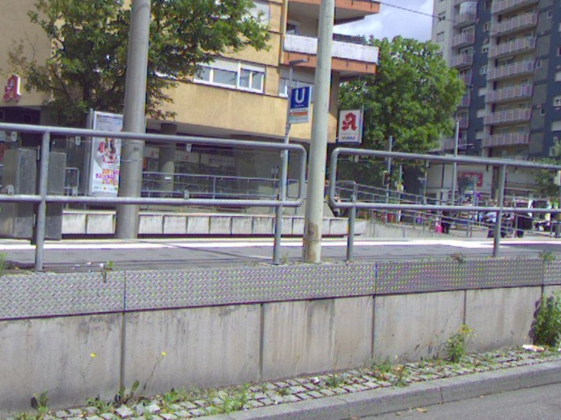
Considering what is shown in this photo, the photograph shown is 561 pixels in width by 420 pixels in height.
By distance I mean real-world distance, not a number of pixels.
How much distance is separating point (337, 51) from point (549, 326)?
29.2 meters

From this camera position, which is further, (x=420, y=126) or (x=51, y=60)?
(x=420, y=126)

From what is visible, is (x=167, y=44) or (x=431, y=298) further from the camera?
(x=167, y=44)

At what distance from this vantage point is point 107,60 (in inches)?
953

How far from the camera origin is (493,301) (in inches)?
305

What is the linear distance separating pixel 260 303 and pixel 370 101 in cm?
3831

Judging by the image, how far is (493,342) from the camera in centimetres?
767

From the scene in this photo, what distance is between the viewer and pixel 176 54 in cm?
2610

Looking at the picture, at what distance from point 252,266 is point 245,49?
95.7 ft

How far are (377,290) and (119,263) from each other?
2414 mm

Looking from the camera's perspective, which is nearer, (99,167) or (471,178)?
(99,167)

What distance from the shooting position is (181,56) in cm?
2668

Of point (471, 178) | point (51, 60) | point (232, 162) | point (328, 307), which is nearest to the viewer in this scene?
point (328, 307)

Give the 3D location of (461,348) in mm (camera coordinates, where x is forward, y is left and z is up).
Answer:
(7279, -1570, -1194)

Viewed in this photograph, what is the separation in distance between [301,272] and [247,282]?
0.52 meters

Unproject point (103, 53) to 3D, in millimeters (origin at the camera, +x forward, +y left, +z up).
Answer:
(24604, 5907, 5066)

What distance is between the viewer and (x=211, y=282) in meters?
5.41

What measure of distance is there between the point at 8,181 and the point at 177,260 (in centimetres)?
155

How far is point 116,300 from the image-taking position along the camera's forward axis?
4868 mm

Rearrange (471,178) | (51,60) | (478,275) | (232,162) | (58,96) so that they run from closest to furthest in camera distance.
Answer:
1. (478,275)
2. (51,60)
3. (58,96)
4. (232,162)
5. (471,178)

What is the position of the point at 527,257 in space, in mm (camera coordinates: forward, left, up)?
(7971, -2322, -435)

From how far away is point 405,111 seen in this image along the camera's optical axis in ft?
145

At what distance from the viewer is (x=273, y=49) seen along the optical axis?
34.9 meters
